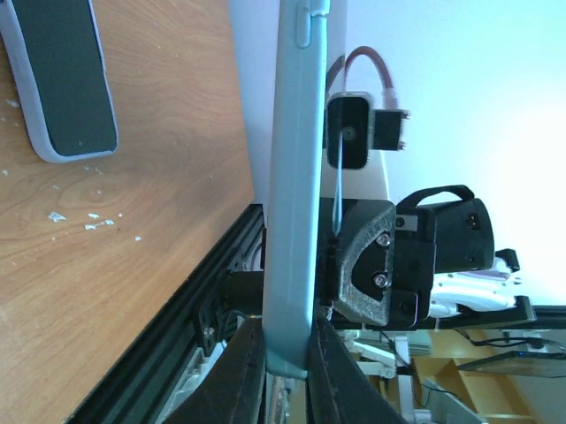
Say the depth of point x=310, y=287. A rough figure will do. 8 centimeters
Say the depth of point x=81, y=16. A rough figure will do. 24 centimeters
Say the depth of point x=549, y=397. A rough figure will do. 310 centimeters
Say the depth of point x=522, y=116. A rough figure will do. 65 centimeters
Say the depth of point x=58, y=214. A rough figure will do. 23 centimeters
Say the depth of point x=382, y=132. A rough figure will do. 19 centimeters
